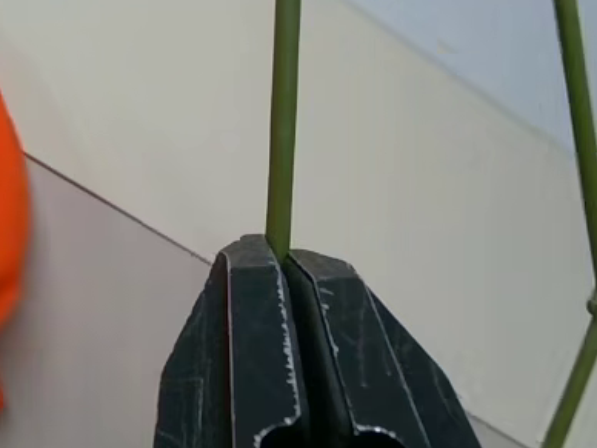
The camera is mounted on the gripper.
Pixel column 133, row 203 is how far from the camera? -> 31.3 centimetres
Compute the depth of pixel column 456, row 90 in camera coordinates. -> 62.0 centimetres
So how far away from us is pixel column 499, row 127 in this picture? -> 63.2 centimetres
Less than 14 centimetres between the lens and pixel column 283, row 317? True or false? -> true
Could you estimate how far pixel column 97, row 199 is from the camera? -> 30.2 centimetres
